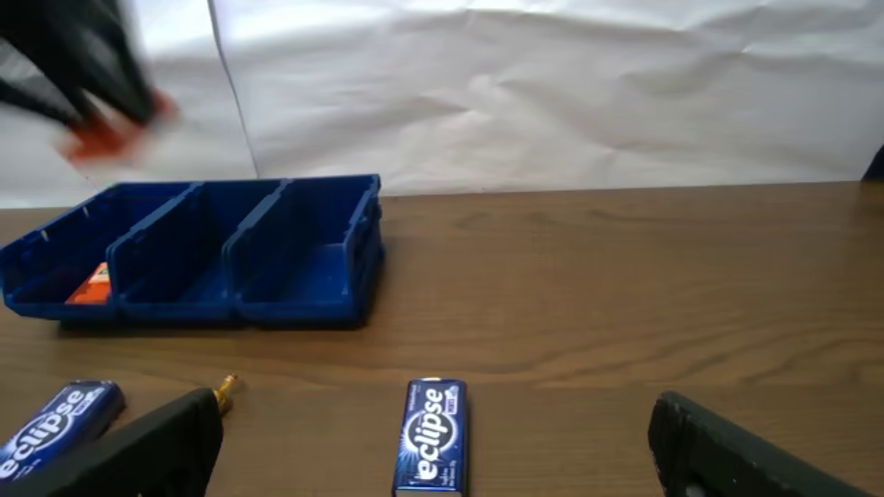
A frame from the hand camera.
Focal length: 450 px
Prompt: Seen from the wrist camera, should the robot steer its gripper right or left to retreat from the blue pack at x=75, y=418?
Response: Right

Prompt: To slide the blue pack to the horizontal centre of the photo, which way should it move, right or left?
Response: Right

